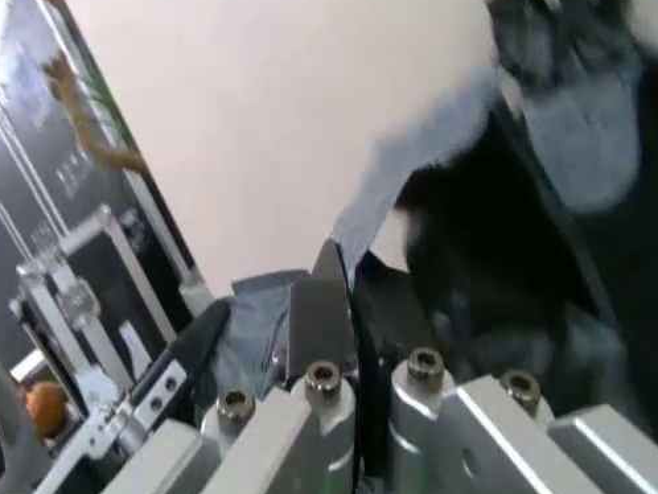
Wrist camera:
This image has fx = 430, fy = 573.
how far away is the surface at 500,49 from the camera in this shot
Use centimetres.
Maybe 32 cm.
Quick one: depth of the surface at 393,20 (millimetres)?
I'd say 394 mm.
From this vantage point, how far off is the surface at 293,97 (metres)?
Looks like 0.49 m.
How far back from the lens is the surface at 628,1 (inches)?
Roughly 11 in.
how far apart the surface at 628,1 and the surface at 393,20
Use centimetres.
Around 17 cm, point to point.
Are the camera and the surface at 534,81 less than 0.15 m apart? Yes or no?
No
